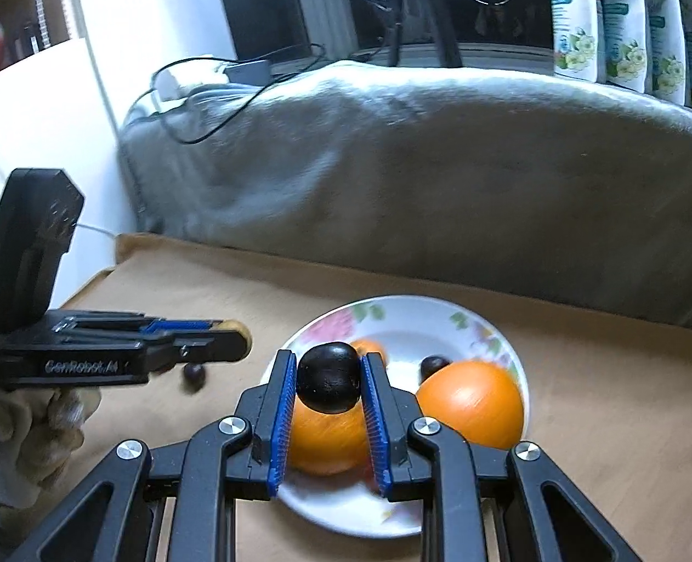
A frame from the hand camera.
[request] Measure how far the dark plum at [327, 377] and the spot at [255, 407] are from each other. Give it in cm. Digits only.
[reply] 3.6
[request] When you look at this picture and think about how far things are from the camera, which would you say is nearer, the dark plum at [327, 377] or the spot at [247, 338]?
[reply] dark plum at [327, 377]
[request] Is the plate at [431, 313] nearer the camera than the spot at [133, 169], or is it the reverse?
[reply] plate at [431, 313]
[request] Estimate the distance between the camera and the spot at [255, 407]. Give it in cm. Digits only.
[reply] 8.8
